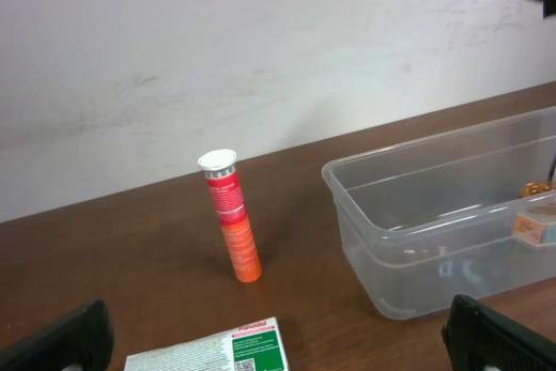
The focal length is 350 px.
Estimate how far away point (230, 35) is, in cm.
55.0
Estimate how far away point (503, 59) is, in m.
0.68
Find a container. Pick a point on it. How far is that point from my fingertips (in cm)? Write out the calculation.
Where the fingertips would meet: at (278, 316), depth: about 9.5 cm
Container: at (429, 203), depth: about 38.6 cm
Ahead = object depth - fingertip depth = 38.6 - 9.5 = 29.1 cm
Right of the fingertips: about 16.4 cm
Down from the fingertips: about -2.2 cm
Straight-line distance = sqrt(ahead^2 + right^2 + down^2) = sqrt(29.1^2 + 16.4^2 + (-2.2)^2) = 33.5 cm
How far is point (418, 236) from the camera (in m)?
0.23
